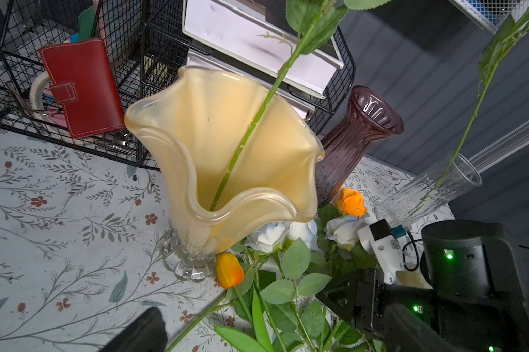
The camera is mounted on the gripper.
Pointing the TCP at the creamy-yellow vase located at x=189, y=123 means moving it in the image up.
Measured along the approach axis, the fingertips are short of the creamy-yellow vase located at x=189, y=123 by 14 cm.
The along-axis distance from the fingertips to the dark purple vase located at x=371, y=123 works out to 26 cm.
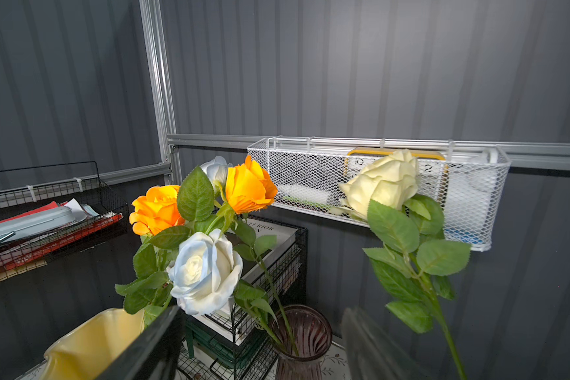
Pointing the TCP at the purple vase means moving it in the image down.
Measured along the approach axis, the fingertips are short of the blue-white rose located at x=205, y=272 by 10 cm.
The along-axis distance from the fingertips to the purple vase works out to 11 cm.
